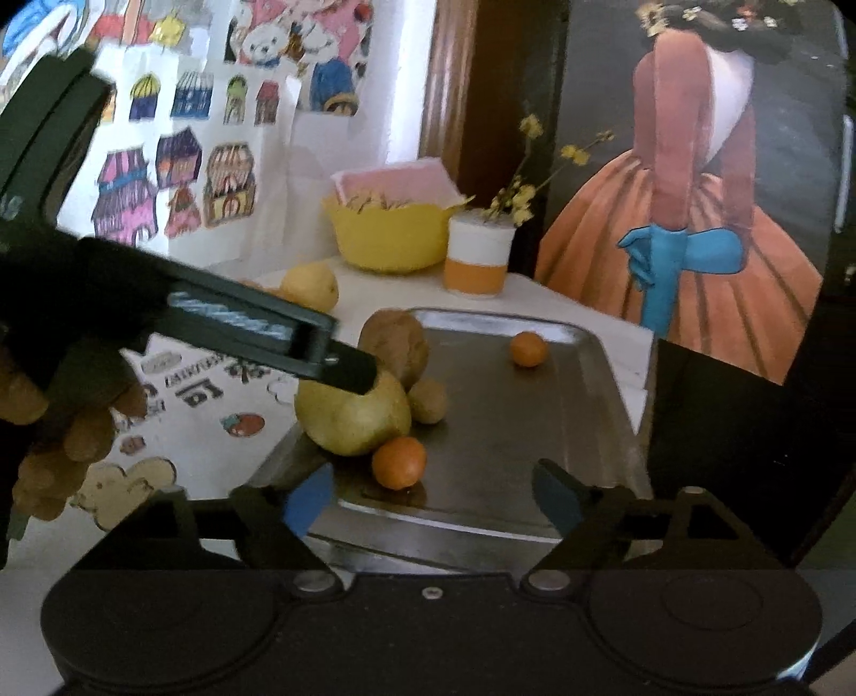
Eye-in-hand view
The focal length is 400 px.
Should the photographer's focus distance for the yellow-green round fruit seen at (x=346, y=424) be set nearer or farther compared with that for the white-and-orange cup? Answer: nearer
Measuring horizontal pixel position from the image's left edge, is the white-and-orange cup nearer to that edge than the yellow-green round fruit seen at (x=346, y=424)? Answer: no
If this photo were flipped horizontally, left to right, would the white-and-orange cup be on the right or left side of the yellow-green round fruit seen at (x=346, y=424)? Answer: left
Compared with the white-and-orange cup, does the yellow-green round fruit seen at (x=346, y=424) have more room between it and the photo's bottom edge? Answer: no
